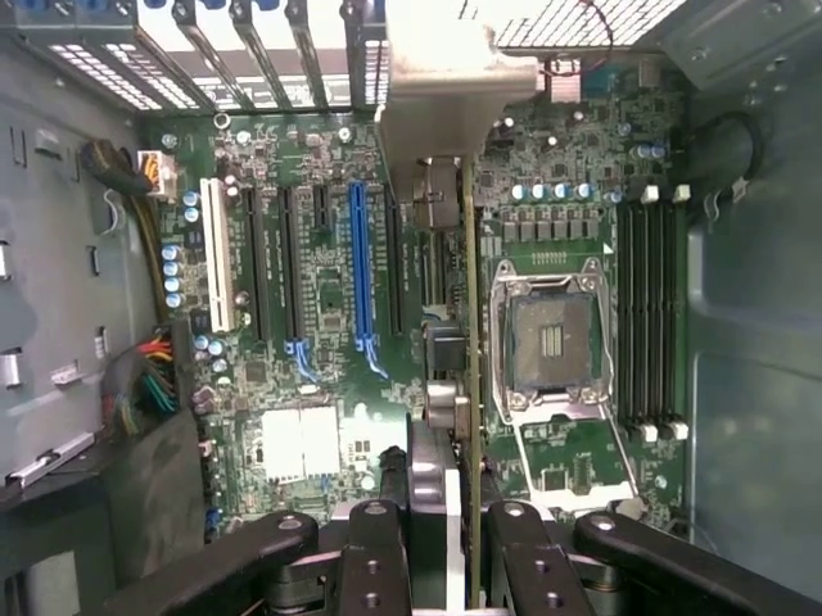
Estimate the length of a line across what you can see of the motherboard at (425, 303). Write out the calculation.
Real size ≈ 31.4 cm
Edges: (169, 309), (680, 298)
Size in pixels = sqrt((680 - 169)^2 + (309 - 298)^2) = 511 px
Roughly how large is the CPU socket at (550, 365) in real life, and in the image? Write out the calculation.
Real size ≈ 8.6 cm
Edges: (548, 275), (552, 415)
Size in pixels = sqrt((552 - 548)^2 + (415 - 275)^2) = 140 px
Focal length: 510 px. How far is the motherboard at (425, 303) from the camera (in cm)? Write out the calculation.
Distance from the camera = focal length * real size / size in pixels = 510 * 31.4 / 511 = 31.3 cm
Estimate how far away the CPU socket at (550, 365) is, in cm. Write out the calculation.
Distance from the camera = focal length * real size / size in pixels = 510 * 8.6 / 140 = 31.3 cm
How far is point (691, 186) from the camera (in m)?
0.31
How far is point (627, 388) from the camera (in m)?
0.32
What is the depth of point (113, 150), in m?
0.24
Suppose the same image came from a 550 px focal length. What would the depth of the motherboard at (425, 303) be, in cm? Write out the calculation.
Distance from the camera = focal length * real size / size in pixels = 550 * 31.4 / 511 = 33.8 cm
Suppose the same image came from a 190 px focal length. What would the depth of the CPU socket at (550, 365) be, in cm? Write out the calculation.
Distance from the camera = focal length * real size / size in pixels = 190 * 8.6 / 140 = 11.7 cm
